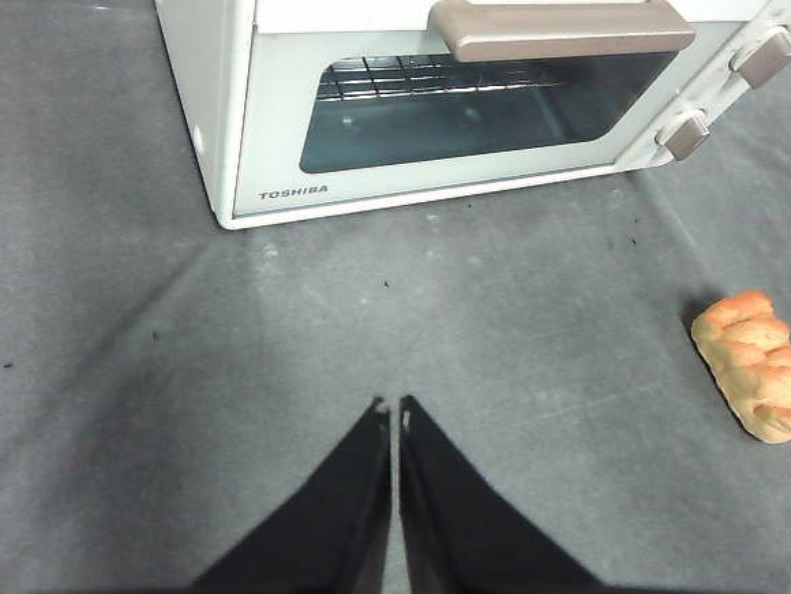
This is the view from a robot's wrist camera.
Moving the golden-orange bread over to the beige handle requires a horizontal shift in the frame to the left.
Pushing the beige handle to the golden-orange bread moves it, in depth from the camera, farther
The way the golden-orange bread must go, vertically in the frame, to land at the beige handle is up.
